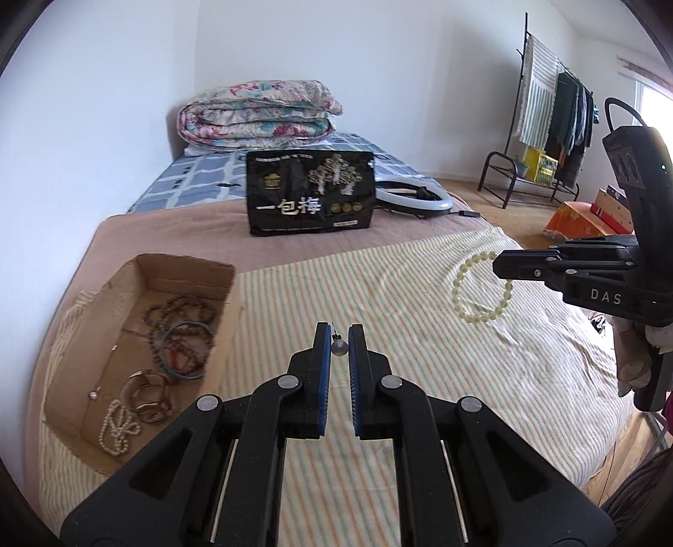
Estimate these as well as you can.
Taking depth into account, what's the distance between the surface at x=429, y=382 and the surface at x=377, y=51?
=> 1811 mm
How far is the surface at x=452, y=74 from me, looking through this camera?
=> 1416 mm
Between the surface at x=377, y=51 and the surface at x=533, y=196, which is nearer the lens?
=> The surface at x=377, y=51
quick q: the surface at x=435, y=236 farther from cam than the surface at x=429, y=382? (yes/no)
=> Yes
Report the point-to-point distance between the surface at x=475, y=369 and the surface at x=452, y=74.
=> 2067 mm
